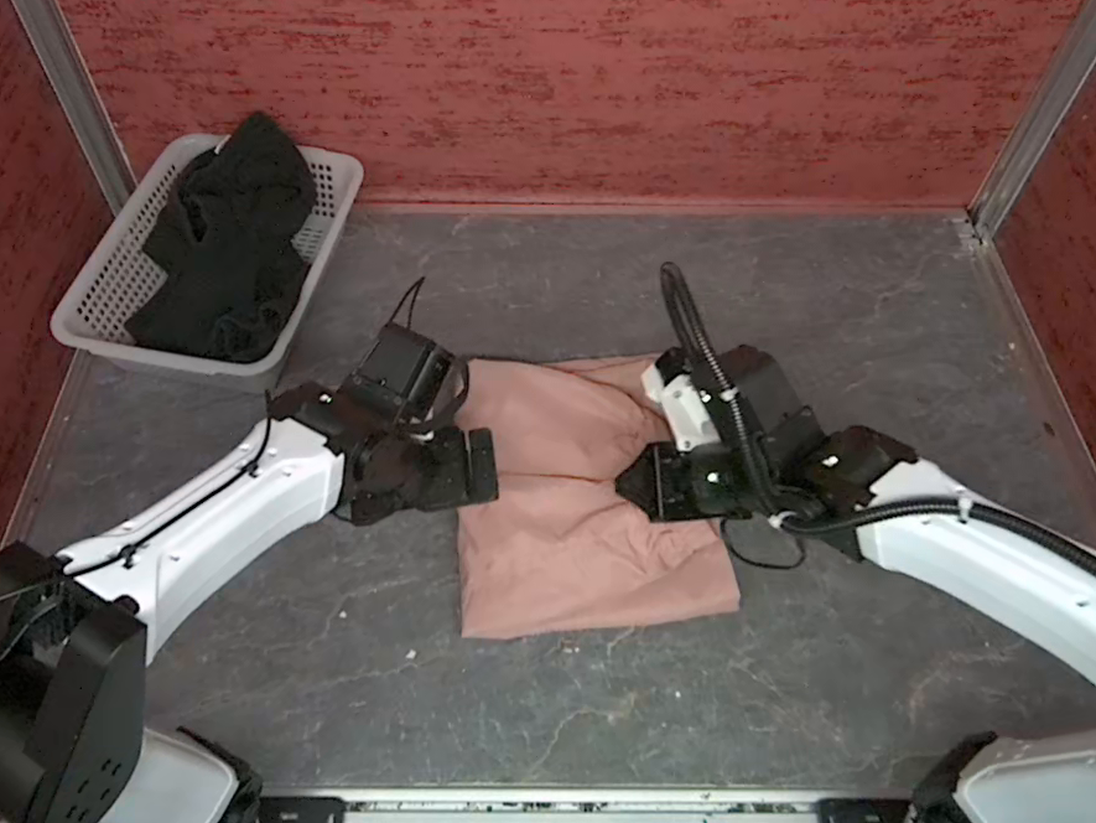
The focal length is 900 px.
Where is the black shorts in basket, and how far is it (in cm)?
(249, 193), 113.0 cm
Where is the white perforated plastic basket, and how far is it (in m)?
(333, 176), 1.167 m
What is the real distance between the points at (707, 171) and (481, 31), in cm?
37.4
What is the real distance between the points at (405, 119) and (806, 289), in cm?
56.1
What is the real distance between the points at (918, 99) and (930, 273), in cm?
22.7
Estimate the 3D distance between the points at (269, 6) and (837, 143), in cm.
73.2
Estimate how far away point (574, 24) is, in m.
1.035
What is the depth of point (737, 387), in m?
0.647
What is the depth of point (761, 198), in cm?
126.8
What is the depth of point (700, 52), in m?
1.067
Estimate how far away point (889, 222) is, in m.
1.242
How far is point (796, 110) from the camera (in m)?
1.134
